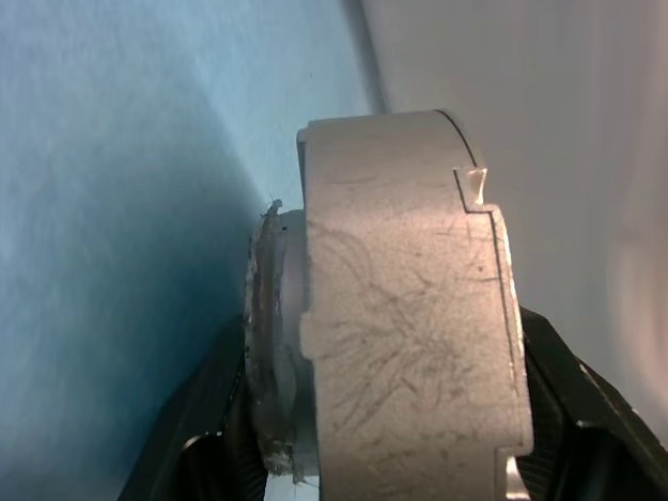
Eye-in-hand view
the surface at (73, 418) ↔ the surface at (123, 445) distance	11 mm
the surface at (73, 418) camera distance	66 mm
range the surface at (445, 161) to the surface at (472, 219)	12 mm
